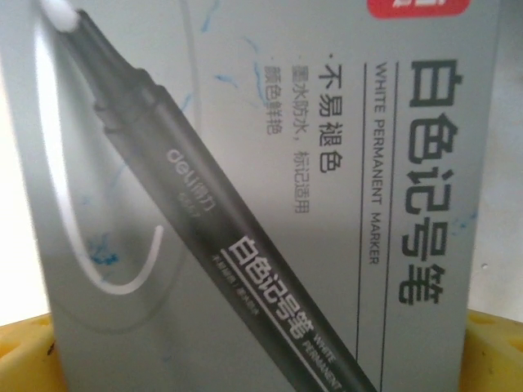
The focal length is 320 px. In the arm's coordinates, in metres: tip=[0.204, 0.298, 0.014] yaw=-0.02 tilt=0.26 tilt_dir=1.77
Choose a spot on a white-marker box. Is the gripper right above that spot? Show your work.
White-marker box: at (327, 163)
Going straight down, the gripper lands at: (263, 320)
Error right in the image ~ 0.013 m
Error up in the image ~ 0.047 m
Image right, in the arm's axes = (cos(yaw), sin(yaw)) = (cos(-0.02), sin(-0.02)) = (1.000, -0.020)
Image up, in the arm's axes = (-sin(yaw), cos(yaw)) = (0.020, 1.000)
Move = error right * image right + error up * image up = 0.013 * (1.000, -0.020) + 0.047 * (0.020, 1.000) = (0.014, 0.047) m
Goal = tip + move = (0.204, 0.298) + (0.014, 0.047) = (0.218, 0.345) m
Distance to move = sqrt(0.014**2 + 0.047**2) = 0.049 m
Lined up (within 0.02 m)? 0.049 >= 0.02, so no
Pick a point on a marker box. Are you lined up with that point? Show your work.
Marker box: at (246, 122)
Going straight down, the gripper lands at: (263, 320)
Error right in the image ~ -0.001 m
Error up in the image ~ 0.055 m
Image right, in the arm's axes = (cos(yaw), sin(yaw)) = (cos(-0.02), sin(-0.02)) = (1.000, -0.020)
Image up, in the arm's axes = (-sin(yaw), cos(yaw)) = (0.020, 1.000)
Move = error right * image right + error up * image up = -0.001 * (1.000, -0.020) + 0.055 * (0.020, 1.000) = (0.000, 0.055) m
Goal = tip + move = (0.204, 0.298) + (0.000, 0.055) = (0.204, 0.353) m
Distance to move = sqrt(0.000**2 + 0.055**2) = 0.055 m
Lined up (within 0.02 m)? 0.055 >= 0.02, so no
